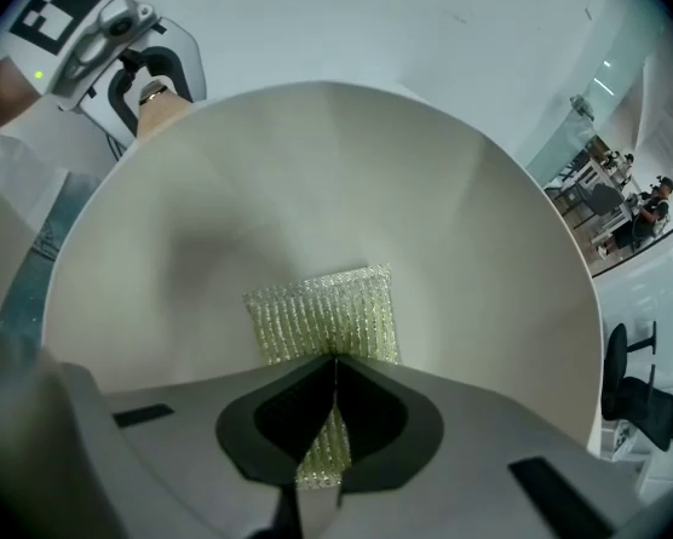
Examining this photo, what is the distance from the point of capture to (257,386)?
6.3 cm

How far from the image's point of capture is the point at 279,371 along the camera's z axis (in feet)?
0.27

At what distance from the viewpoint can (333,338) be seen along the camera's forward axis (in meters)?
0.12

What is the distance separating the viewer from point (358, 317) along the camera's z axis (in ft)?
0.40

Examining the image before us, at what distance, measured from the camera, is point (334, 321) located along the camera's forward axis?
11.9 cm

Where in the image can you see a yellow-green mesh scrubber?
(323, 314)

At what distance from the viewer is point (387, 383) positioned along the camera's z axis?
69 mm

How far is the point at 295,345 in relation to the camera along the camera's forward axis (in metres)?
0.12
